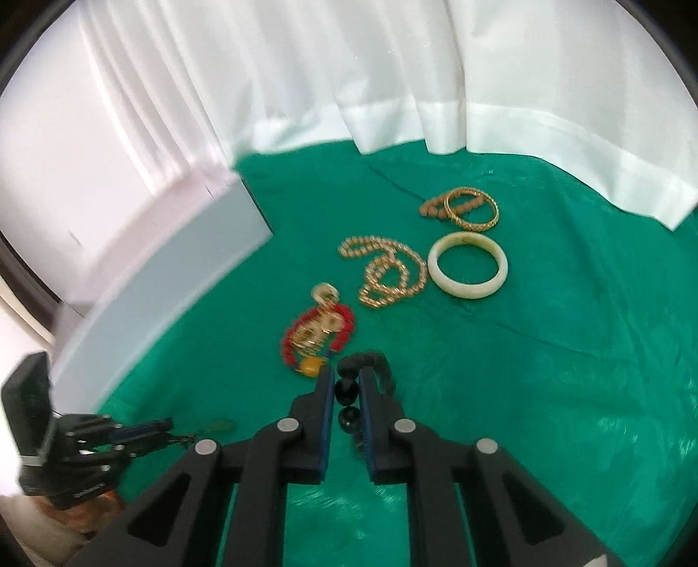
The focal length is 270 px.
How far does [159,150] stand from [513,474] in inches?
47.04

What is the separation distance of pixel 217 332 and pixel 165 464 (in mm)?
166

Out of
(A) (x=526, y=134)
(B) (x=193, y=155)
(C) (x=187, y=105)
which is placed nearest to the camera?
(A) (x=526, y=134)

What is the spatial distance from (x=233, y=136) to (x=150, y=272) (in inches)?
20.30

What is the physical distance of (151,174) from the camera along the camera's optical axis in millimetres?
797

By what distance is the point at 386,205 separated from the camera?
0.327 metres

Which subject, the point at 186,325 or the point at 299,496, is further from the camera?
the point at 186,325

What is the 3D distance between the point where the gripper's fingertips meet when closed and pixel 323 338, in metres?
0.105

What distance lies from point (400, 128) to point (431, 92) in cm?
11.3

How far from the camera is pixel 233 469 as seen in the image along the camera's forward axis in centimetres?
6.1

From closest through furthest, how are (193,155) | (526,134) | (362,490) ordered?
(362,490) < (526,134) < (193,155)

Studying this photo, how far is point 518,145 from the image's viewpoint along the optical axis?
0.312 m

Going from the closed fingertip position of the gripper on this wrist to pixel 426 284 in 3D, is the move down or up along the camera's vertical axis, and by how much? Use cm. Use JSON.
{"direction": "up", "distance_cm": 4.9}

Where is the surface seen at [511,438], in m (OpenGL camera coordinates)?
(0.114, -0.098, -0.141)

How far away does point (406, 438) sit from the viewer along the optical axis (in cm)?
6.8

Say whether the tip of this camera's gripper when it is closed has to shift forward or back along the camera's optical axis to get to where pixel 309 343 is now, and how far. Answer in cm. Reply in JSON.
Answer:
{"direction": "forward", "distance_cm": 10.3}

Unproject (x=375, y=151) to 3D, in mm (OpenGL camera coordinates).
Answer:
(49, 267, -433)

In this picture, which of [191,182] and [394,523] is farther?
[191,182]

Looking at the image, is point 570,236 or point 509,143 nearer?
point 570,236

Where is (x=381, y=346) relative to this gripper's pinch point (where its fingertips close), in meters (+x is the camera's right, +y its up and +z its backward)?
(0.026, -0.003, -0.089)

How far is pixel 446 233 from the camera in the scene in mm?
271

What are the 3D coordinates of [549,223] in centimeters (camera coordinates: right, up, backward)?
(23.1, 8.6, -23.4)

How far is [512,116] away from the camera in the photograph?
10.97 inches

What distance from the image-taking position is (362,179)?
382 mm

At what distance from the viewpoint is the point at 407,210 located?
1.021 ft

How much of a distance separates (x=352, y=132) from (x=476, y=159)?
9.01 inches
